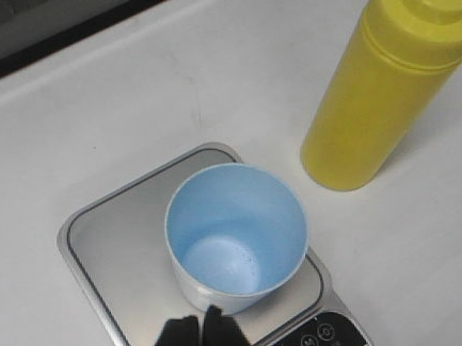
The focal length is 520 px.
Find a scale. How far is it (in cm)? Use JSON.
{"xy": [301, 329], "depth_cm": 35.5}
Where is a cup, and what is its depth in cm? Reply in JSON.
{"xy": [235, 220], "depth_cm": 32.9}
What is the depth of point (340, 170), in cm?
39.2
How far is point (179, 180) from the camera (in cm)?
37.4
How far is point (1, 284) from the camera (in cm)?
37.7
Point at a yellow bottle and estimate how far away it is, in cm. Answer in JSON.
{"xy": [408, 45], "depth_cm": 27.4}
